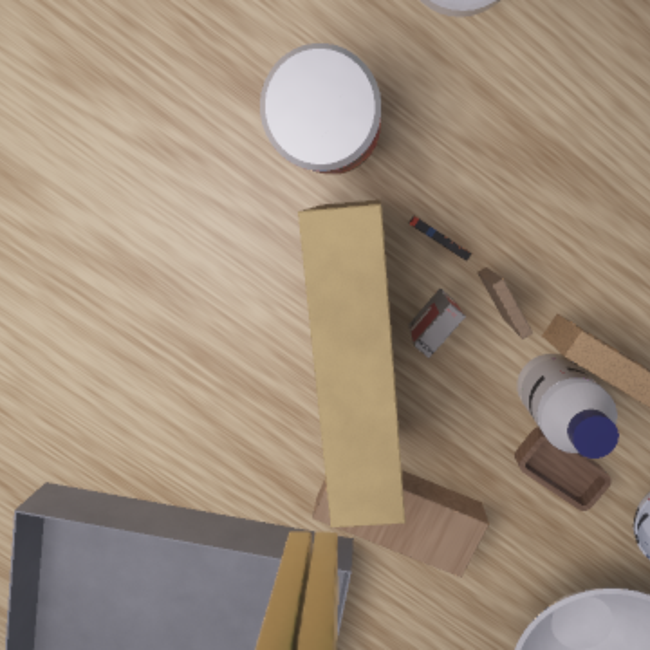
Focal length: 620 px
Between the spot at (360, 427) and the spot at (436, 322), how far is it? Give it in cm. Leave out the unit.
10.4
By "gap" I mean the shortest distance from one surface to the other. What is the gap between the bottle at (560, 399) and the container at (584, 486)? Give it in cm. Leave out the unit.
1.1
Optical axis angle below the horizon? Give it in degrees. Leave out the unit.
77
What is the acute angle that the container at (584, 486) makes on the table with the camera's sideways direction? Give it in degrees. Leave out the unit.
34
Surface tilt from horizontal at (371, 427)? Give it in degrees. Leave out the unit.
0
